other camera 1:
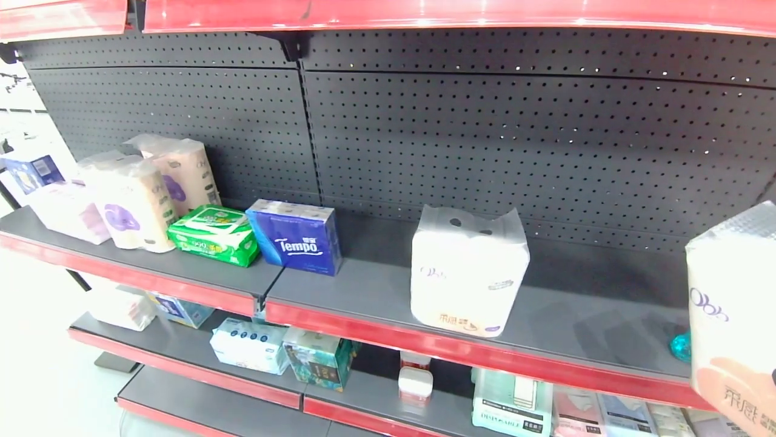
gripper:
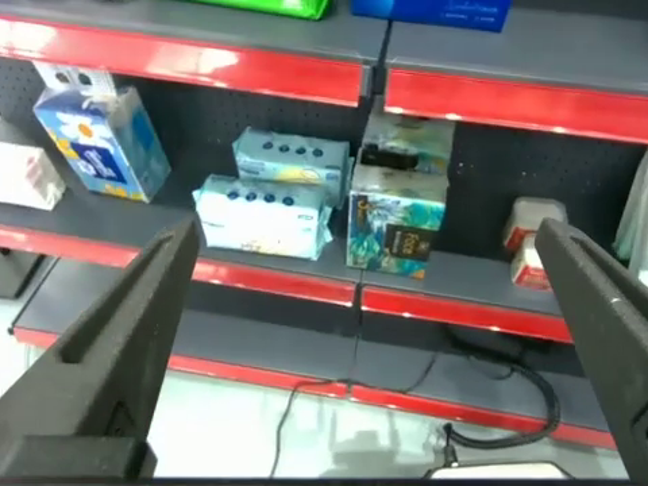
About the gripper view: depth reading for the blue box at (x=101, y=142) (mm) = 720
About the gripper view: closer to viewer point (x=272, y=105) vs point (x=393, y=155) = point (x=393, y=155)
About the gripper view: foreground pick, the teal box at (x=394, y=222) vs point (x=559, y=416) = teal box at (x=394, y=222)
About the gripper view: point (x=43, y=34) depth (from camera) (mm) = 456
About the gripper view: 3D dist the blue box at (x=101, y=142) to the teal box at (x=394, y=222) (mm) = 484
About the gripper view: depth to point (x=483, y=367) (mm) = 1014
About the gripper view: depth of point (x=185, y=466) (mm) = 1009
